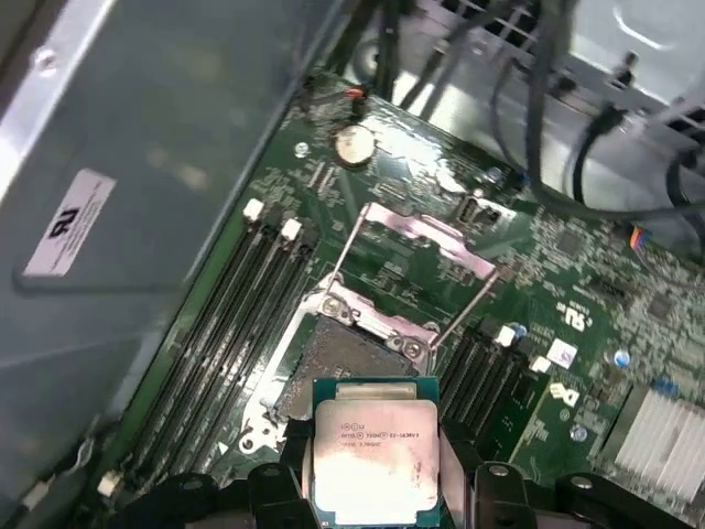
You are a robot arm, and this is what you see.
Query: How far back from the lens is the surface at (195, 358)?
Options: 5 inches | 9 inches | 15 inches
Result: 9 inches
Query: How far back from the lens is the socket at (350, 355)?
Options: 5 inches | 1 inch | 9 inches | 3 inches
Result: 9 inches
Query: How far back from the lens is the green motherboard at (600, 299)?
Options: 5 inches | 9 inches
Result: 9 inches
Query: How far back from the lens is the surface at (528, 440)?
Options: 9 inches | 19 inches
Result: 9 inches
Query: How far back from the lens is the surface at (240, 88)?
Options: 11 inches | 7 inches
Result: 7 inches
